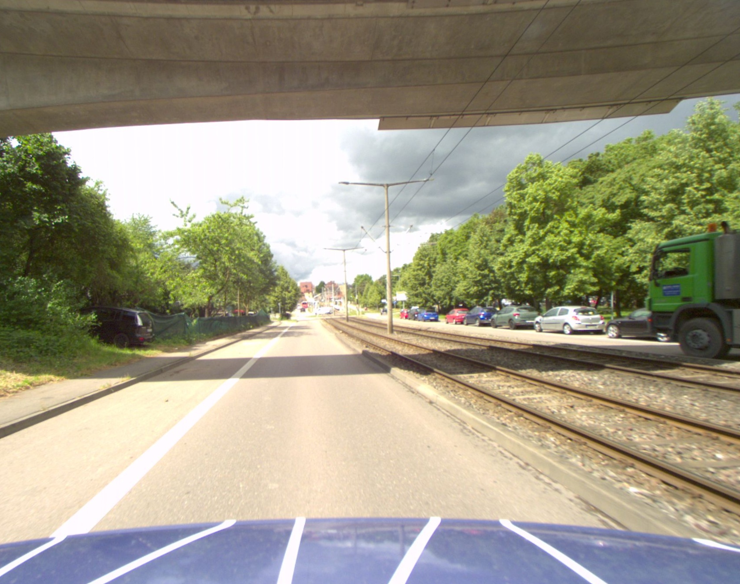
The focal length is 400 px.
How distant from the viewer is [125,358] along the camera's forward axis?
39.8 ft

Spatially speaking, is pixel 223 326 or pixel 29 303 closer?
pixel 29 303

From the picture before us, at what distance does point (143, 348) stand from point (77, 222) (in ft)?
18.2

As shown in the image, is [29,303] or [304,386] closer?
[304,386]

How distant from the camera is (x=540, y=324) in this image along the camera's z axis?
24490mm

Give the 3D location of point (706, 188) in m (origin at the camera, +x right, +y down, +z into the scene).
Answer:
(13.99, -4.33, 20.37)

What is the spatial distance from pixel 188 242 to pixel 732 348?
24.5 meters

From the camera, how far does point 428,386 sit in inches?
308

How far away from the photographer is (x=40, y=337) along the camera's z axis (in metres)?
10.9

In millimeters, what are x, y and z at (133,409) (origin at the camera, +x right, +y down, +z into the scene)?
(-4399, 2165, 6591)

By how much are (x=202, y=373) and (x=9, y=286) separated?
7711 mm

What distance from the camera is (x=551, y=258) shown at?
29662 mm

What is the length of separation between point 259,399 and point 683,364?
9.95 metres

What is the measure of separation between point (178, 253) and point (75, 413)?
2135cm

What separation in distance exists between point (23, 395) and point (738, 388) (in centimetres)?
1355

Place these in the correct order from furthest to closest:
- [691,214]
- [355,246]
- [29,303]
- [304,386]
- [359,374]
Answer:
[355,246]
[691,214]
[29,303]
[359,374]
[304,386]

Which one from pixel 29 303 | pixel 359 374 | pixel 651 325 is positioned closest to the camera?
pixel 359 374

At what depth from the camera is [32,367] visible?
898cm

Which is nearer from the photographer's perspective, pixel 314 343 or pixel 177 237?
pixel 314 343

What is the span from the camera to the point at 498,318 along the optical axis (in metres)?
29.7

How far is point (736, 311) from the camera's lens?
11.3 metres

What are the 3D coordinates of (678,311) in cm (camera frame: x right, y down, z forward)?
(760, 57, 1170)

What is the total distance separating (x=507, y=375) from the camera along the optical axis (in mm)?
9789
